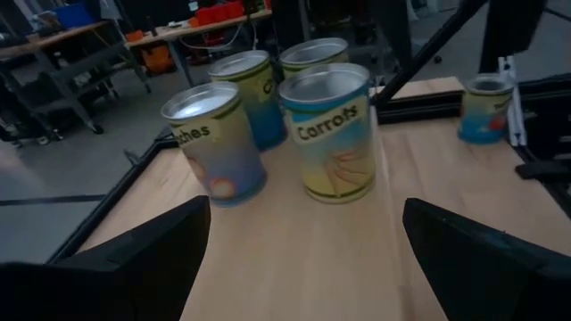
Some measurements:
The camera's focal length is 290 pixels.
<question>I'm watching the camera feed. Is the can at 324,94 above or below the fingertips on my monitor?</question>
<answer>above</answer>
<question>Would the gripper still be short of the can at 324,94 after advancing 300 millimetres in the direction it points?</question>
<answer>no</answer>
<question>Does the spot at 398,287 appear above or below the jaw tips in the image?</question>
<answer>below</answer>
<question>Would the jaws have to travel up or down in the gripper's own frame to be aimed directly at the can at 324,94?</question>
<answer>up</answer>
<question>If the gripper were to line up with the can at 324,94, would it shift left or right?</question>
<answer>right</answer>
